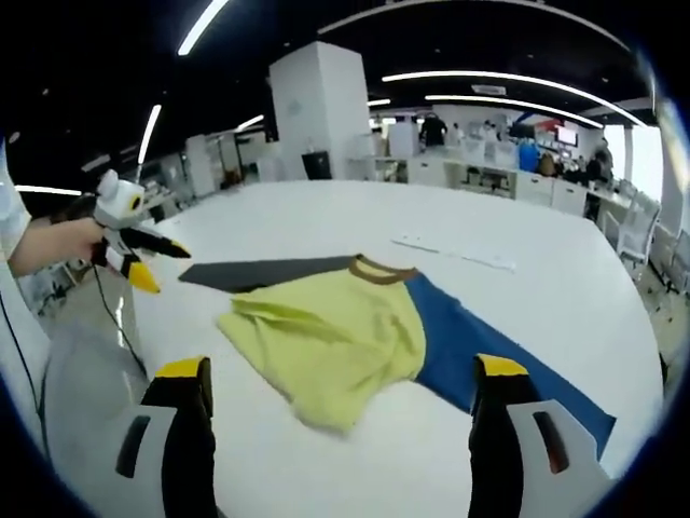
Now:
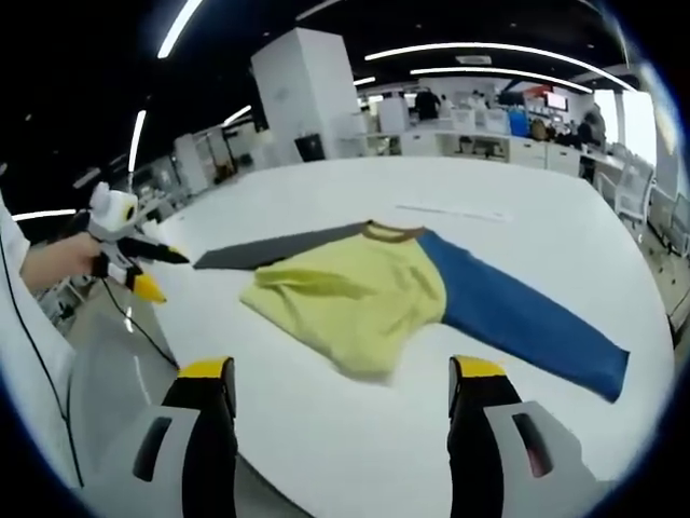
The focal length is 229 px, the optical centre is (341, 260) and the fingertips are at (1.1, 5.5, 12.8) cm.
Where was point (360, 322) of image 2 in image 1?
[328, 370]
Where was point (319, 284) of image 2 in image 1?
[293, 322]
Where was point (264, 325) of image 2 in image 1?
[234, 355]
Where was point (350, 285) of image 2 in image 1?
[324, 328]
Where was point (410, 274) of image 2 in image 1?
[390, 323]
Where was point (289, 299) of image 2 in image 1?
[261, 333]
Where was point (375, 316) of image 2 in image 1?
[345, 366]
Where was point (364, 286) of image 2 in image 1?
[339, 331]
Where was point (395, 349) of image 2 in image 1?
[360, 405]
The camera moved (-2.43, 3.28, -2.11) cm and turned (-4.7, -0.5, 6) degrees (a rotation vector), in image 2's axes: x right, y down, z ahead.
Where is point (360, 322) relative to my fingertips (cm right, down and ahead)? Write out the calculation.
Same point in image 1: (328, 370)
Lens distortion: too large to triangulate
Estimated depth: about 28.4 cm
Right of the camera: about 2.5 cm
Down from the camera: about 7.9 cm
From the fingertips = (right, down, depth) - fingertips = (2.5, 7.9, 28.4) - (1.1, 5.5, 12.8) = (1.4, 2.4, 15.6) cm
Between the fingers? no
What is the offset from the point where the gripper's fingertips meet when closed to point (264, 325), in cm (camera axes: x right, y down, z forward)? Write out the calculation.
Same point in image 1: (234, 355)
Lens distortion: too large to triangulate
Estimated depth: about 31.8 cm
Right of the camera: about -11.4 cm
Down from the camera: about 9.7 cm
From the fingertips = (right, down, depth) - fingertips = (-11.4, 9.7, 31.8) - (1.1, 5.5, 12.8) = (-12.5, 4.2, 19.0) cm
Between the fingers? no
